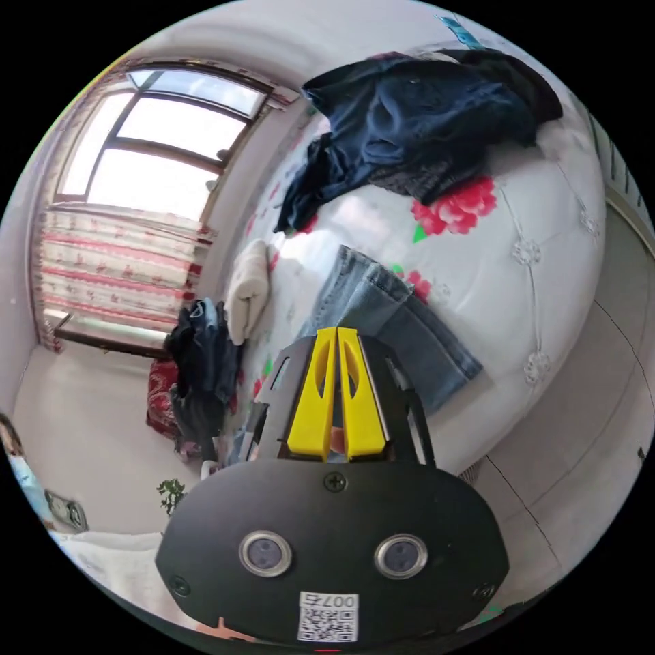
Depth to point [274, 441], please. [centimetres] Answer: It's 6.0 cm away.
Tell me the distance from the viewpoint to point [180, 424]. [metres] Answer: It's about 0.719 m away.
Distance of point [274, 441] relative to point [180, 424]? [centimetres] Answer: About 106.2 cm apart.
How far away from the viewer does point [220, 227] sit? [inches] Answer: 51.5 in.
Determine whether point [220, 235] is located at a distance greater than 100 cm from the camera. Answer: Yep
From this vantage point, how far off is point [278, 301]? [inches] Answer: It's roughly 21.0 in from the lens.
